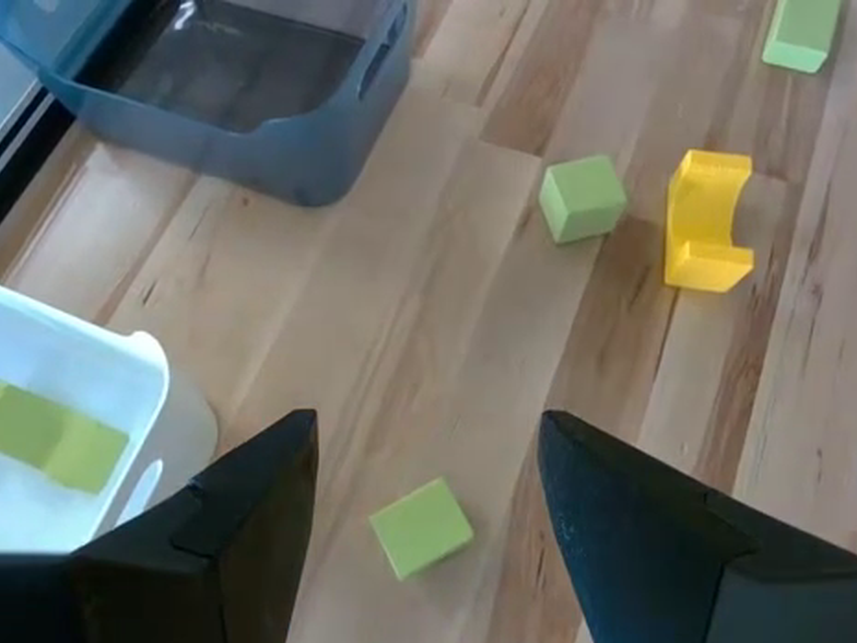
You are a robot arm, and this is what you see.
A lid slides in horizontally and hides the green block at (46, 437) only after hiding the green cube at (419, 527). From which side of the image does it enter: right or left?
Right
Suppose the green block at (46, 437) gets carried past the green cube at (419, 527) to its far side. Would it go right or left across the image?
Right
